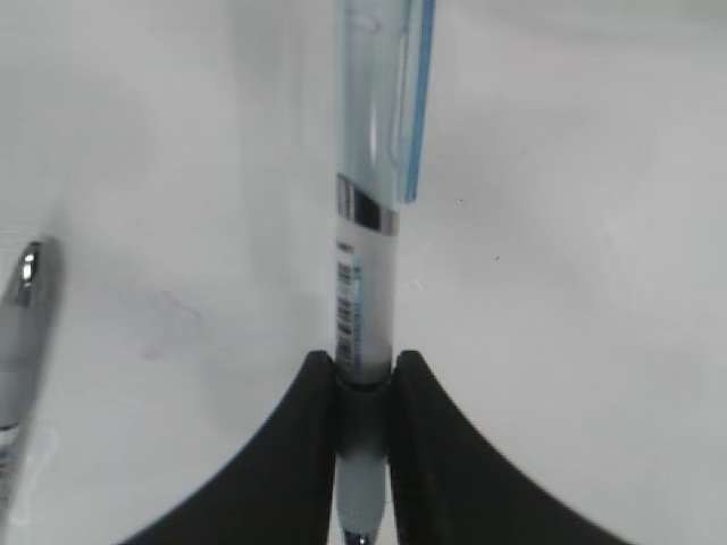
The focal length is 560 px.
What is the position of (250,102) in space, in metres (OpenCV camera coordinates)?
(-0.030, -0.039, 0.148)

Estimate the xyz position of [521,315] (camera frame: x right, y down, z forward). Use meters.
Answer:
(0.050, 0.021, 0.180)

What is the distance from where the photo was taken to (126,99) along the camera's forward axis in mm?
144

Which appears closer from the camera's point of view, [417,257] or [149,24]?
[149,24]

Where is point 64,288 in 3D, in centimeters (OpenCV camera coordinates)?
(-8.5, 1.1, 15.9)

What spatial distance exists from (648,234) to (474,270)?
55 millimetres

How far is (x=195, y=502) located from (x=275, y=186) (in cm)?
10.1

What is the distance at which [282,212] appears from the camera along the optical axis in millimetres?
159

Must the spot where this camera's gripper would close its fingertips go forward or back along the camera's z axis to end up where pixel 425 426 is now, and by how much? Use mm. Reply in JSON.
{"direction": "back", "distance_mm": 35}

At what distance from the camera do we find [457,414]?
0.090 metres

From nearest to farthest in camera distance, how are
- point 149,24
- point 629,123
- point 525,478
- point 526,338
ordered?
point 525,478, point 149,24, point 629,123, point 526,338

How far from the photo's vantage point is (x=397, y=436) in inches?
4.05

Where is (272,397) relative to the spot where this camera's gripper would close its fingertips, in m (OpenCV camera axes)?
(-0.029, 0.022, 0.060)

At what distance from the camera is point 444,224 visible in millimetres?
165

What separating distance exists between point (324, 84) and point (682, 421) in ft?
0.563

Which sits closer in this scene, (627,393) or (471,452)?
(471,452)

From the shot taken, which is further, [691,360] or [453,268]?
[691,360]

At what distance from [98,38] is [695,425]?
0.227m

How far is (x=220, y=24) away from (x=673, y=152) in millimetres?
132

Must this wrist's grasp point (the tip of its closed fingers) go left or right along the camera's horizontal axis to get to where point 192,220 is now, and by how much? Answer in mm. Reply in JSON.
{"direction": "left", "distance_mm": 48}

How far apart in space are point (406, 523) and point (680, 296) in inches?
5.26

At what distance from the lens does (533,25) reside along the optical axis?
14.8cm

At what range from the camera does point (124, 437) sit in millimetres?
181

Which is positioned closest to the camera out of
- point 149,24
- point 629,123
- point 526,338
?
point 149,24

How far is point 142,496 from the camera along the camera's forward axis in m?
0.190

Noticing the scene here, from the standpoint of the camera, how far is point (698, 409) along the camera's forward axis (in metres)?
0.200

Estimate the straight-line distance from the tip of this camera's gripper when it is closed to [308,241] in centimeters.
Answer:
5.3
